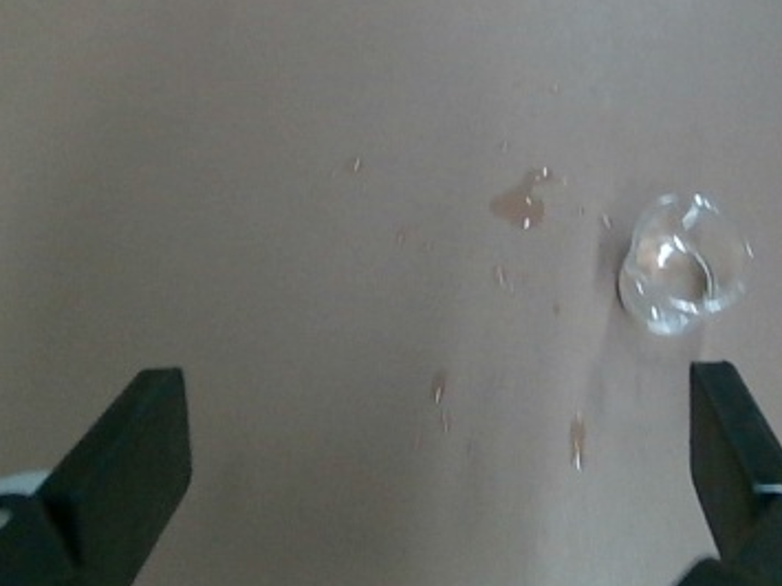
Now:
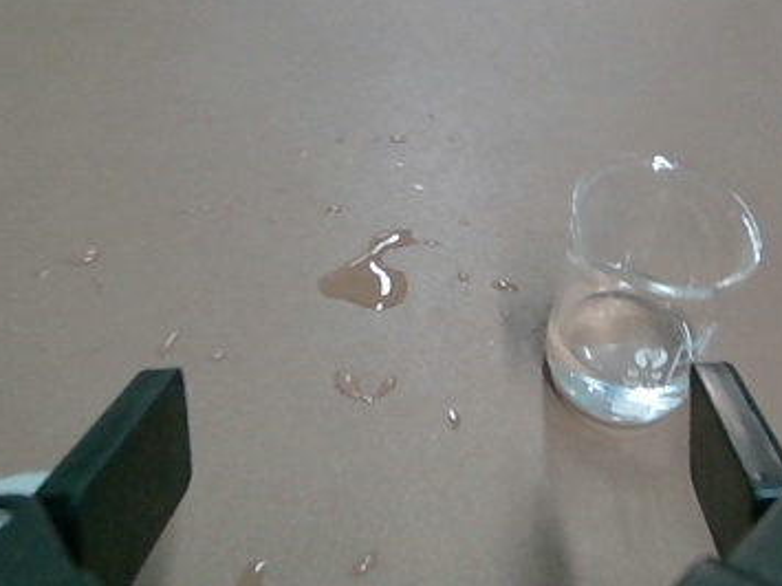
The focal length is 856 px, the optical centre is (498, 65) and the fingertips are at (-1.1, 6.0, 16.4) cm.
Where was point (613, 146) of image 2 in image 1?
[721, 109]
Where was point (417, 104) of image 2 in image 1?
[574, 54]
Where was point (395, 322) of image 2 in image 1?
[532, 239]
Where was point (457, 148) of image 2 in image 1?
[595, 101]
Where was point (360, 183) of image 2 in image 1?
[524, 126]
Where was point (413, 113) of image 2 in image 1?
[569, 63]
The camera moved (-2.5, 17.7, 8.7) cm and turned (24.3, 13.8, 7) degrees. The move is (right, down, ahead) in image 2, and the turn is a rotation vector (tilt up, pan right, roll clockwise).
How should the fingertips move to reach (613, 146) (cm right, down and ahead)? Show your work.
Match in image 1: (721, 109)
Lens distortion: small
Without the rotation = (721, 109) rotated by (-24.3, -13.8, -7) degrees = (548, 479)
Shift in y = 479 − 146 = 333 px
Pixels from centre = 479 − 65 = 414 px
Depth = (focal length × move down − pixels from centre × move ahead) ÷ shift = (856 × 17.7 − 414 × 8.7) ÷ 333 = (15151.2 − 3601.8) ÷ 333 = 11549.4 ÷ 333 = 34.7 cm
Right of the camera = (x − centre x) × depth ÷ focal length = (613 − 498) × 34.7 ÷ 856 = 4.7 cm
Down from the camera = (y − centre y) × depth ÷ focal length = (146 − 65) × 34.7 ÷ 856 = 3.3 cm
From the fingertips = (right, down, depth) − fingertips = (4.7, 3.3, 34.7) − (-1.1, 6.0, 16.4) = (5.8, -2.7, 18.3) cm
Between the fingers? no
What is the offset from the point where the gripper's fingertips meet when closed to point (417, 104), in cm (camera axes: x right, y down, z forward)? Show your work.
Match in image 1: (574, 54)
Lens distortion: small
Without the rotation = (574, 54) rotated by (-24.3, -13.8, -7) degrees = (383, 444)
Shift in y = 444 − 104 = 340 px
Pixels from centre = 444 − 65 = 379 px
Depth = (focal length × move down − pixels from centre × move ahead) ÷ shift = (856 × 17.7 − 379 × 8.7) ÷ 340 = (15151.2 − 3297.3) ÷ 340 = 11853.9 ÷ 340 = 34.9 cm
Right of the camera = (x − centre x) × depth ÷ focal length = (417 − 498) × 34.9 ÷ 856 = -3.3 cm
Down from the camera = (y − centre y) × depth ÷ focal length = (104 − 65) × 34.9 ÷ 856 = 1.6 cm
From the fingertips = (right, down, depth) − fingertips = (-3.3, 1.6, 34.9) − (-1.1, 6.0, 16.4) = (-2.2, -4.4, 18.5) cm
Between the fingers? no
